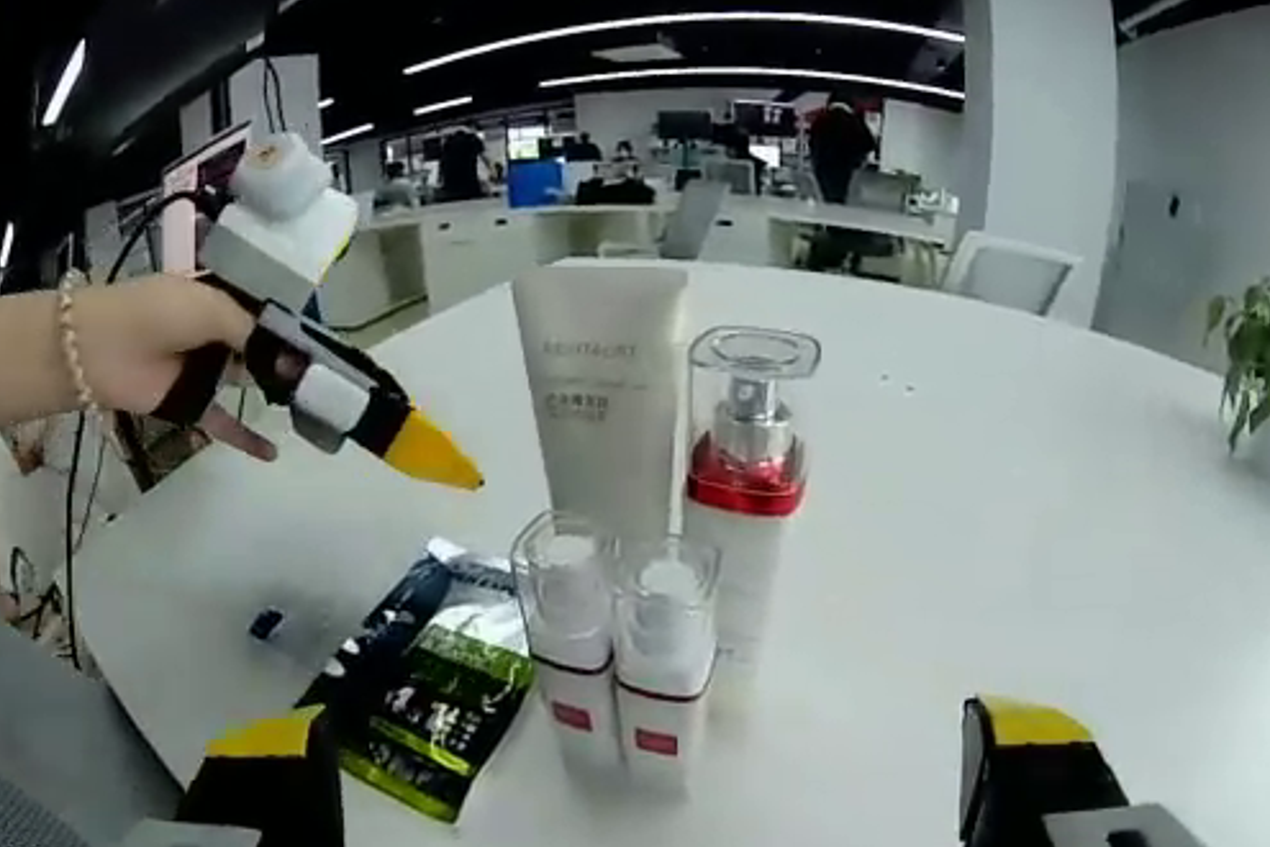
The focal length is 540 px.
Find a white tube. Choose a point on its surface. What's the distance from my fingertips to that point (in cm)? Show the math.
Where the fingertips would meet: pixel (693, 696), depth ≈ 12.8 cm
White tube: pixel (596, 324), depth ≈ 16.9 cm
Ahead = object depth - fingertip depth = 16.9 - 12.8 = 4.1 cm
Right of the fingertips ≈ -2.8 cm
Down from the fingertips ≈ -10.3 cm
Distance = sqrt(ahead^2 + right^2 + down^2) = sqrt(4.1^2 + (-2.8)^2 + (-10.3)^2) = 11.4 cm
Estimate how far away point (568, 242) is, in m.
2.80
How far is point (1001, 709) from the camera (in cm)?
8.6
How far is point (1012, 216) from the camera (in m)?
2.00
